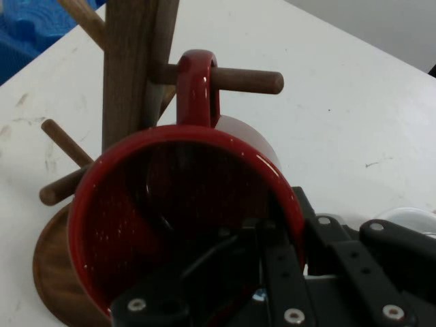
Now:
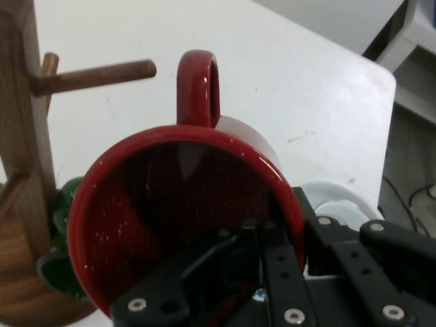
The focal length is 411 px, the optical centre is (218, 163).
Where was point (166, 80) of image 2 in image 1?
[236, 100]
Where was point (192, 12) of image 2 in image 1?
[259, 32]
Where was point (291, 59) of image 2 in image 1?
[363, 80]
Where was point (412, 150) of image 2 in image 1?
out of view
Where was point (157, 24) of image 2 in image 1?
[226, 43]
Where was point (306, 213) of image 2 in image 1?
on the gripper
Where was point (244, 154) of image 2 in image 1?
moved
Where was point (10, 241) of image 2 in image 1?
hidden
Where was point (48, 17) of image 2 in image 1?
hidden
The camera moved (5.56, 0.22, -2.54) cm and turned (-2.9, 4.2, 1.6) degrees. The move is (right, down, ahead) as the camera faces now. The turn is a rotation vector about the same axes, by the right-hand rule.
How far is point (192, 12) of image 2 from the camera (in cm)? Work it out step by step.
In image 1: (259, 32)
Lens distortion: small
Without the rotation = (259, 32) rotated by (2.9, -4.2, -1.6) degrees = (225, 9)
Shift in x = 225 - 192 = 33 px
Pixels from centre = 225 - 218 = 7 px
Depth = (focal length * move right - pixels from centre * move ahead) / shift = (411 * 5.56 - 7 * (-2.54)) / 33 = (2285.16 - (-17.78)) / 33 = 2302.94 / 33 = 69.8 cm
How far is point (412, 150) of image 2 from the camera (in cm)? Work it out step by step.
In image 1: out of view, so can't triangulate
Estimated depth ≈ 158.1 cm
